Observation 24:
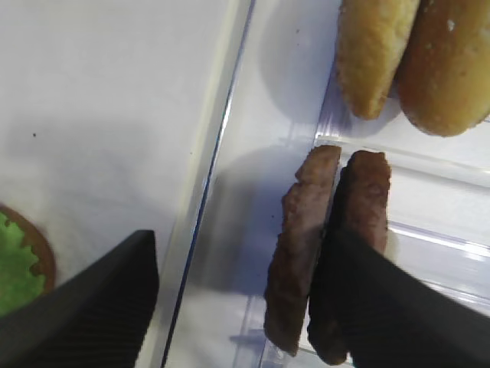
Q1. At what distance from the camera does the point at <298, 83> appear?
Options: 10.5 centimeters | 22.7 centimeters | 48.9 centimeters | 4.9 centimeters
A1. 22.7 centimeters

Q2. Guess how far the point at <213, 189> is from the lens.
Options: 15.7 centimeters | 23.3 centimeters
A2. 23.3 centimeters

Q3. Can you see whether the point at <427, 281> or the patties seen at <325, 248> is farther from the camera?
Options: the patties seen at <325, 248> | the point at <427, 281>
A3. the point at <427, 281>

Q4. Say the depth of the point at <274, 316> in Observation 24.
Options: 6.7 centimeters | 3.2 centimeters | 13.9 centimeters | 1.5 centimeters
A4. 13.9 centimeters

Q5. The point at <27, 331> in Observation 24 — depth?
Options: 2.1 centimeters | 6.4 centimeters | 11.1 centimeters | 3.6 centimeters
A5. 6.4 centimeters

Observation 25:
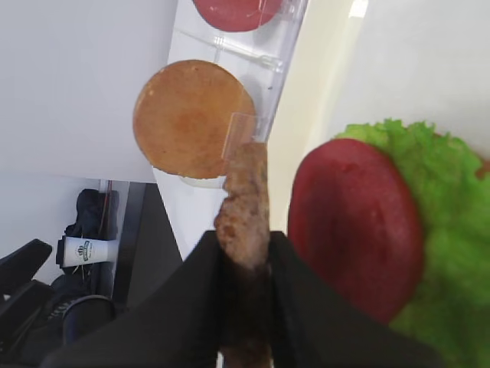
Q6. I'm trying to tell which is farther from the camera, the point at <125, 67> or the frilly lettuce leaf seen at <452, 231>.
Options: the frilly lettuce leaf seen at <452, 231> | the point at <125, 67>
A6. the point at <125, 67>

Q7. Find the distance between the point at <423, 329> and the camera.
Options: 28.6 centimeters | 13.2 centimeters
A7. 13.2 centimeters

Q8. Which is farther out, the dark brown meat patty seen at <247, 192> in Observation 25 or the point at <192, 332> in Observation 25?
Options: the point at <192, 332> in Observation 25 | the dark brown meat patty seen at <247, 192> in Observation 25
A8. the dark brown meat patty seen at <247, 192> in Observation 25

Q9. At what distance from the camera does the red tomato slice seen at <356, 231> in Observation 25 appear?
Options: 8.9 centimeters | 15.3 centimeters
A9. 15.3 centimeters

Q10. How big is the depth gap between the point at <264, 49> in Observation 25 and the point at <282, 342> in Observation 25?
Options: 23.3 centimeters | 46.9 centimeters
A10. 23.3 centimeters

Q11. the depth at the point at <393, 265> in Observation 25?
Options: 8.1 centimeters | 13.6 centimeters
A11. 13.6 centimeters

